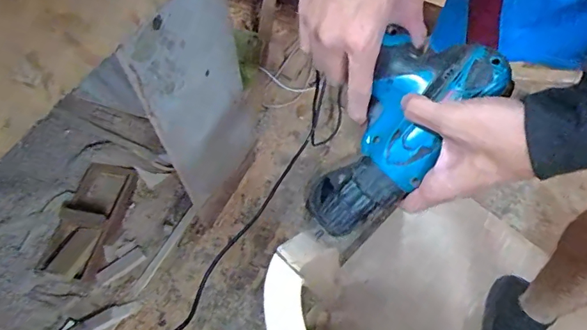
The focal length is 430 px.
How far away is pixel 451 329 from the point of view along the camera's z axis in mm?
802

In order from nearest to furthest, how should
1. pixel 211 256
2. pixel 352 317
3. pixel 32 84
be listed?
pixel 32 84, pixel 352 317, pixel 211 256

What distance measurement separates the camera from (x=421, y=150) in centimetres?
31.8

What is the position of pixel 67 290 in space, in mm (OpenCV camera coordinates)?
(-438, 243, 838)

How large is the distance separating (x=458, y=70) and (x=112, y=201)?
804 millimetres

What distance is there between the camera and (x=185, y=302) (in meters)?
0.848

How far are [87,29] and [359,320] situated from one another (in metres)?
0.663

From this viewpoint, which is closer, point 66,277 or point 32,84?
point 32,84

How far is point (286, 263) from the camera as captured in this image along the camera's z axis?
0.344m

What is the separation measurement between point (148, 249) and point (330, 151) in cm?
45.6

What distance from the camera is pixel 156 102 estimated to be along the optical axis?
578mm

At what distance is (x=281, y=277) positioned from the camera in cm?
34.0

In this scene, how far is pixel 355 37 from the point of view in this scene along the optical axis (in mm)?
302

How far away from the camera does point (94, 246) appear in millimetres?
870

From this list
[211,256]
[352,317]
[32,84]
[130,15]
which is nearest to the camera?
[32,84]

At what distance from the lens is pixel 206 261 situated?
0.887 m

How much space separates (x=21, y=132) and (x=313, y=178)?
66.7 centimetres

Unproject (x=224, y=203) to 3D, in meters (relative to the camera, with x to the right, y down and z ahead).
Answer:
(-0.150, 0.082, 0.937)

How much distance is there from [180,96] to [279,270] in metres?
0.362

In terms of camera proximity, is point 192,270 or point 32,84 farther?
point 192,270

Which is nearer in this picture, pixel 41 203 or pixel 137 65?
pixel 137 65

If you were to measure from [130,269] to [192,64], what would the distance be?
476 millimetres

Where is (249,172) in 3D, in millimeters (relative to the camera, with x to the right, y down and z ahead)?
(-100, 17, 991)
